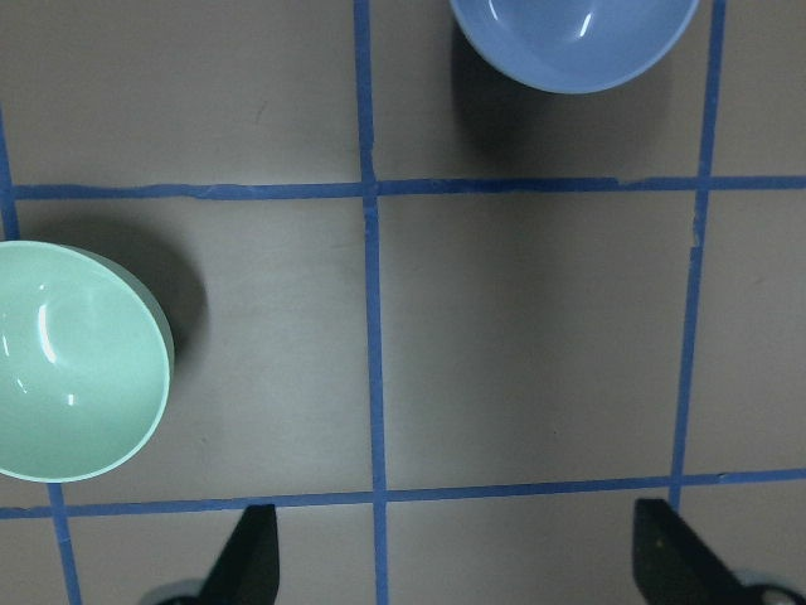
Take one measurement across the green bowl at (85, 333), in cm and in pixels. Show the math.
Real span: about 14.1 cm
Edges: (86, 251), (86, 478)
Apparent span = 478 - 251 = 227 px
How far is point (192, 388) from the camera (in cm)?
42.7
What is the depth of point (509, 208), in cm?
41.6
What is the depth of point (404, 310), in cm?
42.7
